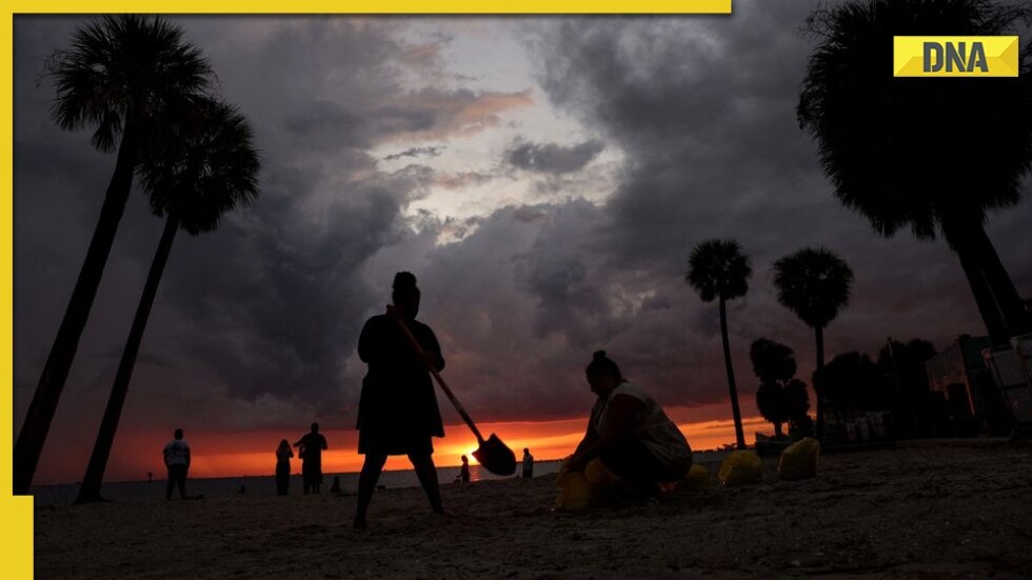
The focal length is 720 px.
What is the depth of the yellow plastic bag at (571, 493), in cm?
541.8
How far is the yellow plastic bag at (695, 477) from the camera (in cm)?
602.0
